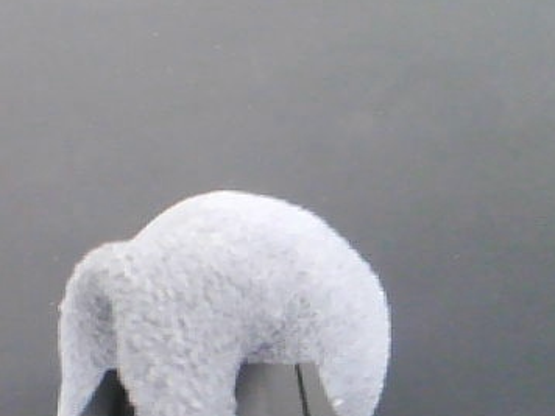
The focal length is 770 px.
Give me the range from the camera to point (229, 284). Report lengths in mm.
119 millimeters
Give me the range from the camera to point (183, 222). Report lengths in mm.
130 millimeters
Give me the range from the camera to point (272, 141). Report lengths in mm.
437 millimeters
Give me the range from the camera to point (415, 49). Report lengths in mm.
487 millimeters
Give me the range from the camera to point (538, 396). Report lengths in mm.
376 millimeters
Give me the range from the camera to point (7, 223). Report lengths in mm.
389 millimeters
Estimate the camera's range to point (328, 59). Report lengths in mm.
474 millimeters
